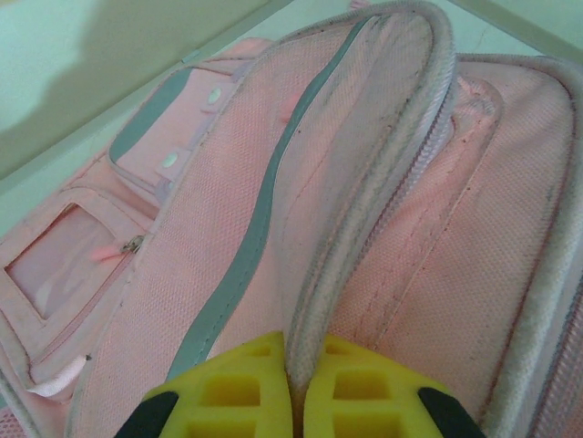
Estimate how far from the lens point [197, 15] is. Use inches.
16.5 inches.

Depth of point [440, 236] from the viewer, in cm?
10.3 centimeters.

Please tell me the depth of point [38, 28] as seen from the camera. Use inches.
12.6 inches.

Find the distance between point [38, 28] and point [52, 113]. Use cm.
8.7 centimeters.

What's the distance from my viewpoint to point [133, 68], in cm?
40.9 centimeters.

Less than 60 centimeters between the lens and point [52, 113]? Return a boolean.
True

